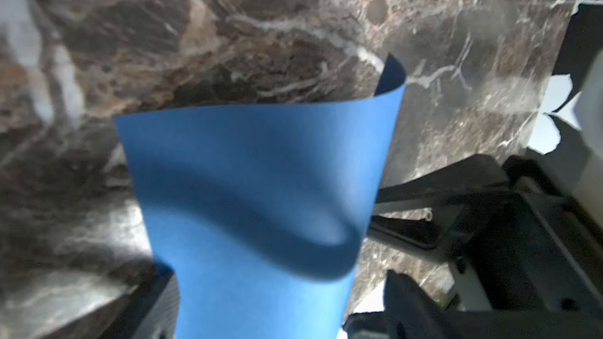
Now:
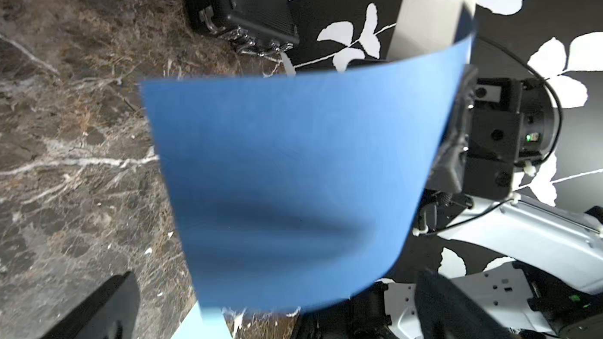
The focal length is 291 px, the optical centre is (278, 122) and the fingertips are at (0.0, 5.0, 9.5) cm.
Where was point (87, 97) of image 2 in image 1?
out of view
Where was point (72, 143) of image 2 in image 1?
[351, 5]
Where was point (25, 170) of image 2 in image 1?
[280, 30]
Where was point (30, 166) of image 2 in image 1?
[288, 26]
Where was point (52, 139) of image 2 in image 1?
out of view
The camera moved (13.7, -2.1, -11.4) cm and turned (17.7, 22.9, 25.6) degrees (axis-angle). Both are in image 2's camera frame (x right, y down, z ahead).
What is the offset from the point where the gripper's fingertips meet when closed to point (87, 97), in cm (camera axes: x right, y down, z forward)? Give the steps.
Same point in image 1: out of view, so can't triangulate
Estimated depth ≈ 26.0 cm
Right of the camera ≈ -17.0 cm
Down from the camera ≈ -2.0 cm
From the fingertips = (right, down, depth) - fingertips = (-17.0, -2.0, 26.0) - (0.0, 5.0, 9.5) = (-17.0, -7.0, 16.5) cm
Would closing now pinch that exact spot? no
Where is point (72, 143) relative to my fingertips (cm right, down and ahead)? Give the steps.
Same point in image 1: (351, 5)
Lens distortion: small
With the camera's turn undone = (351, 5) rotated by (-17.7, -22.9, -25.6) degrees = (200, 105)
Disparity in x = 200 - 72 = 128 px
Pixels from centre = 200 - 278 = -78 px
Depth = (focal length * move right - pixels from centre * move ahead) / disparity = (291 * 13.7 - (-78) * (-11.4)) / 128 = (3986.7 - 889.2) / 128 = 3097.5 / 128 = 24.2 cm
Right of the camera = (x - centre x) * depth / focal length = (72 - 278) * 24.2 / 291 = -17.1 cm
Down from the camera = (y - centre y) * depth / focal length = (143 - 122) * 24.2 / 291 = 1.7 cm
From the fingertips = (right, down, depth) - fingertips = (-17.1, 1.7, 24.2) - (0.0, 5.0, 9.5) = (-17.1, -3.3, 14.7) cm
Would closing now pinch that exact spot? no
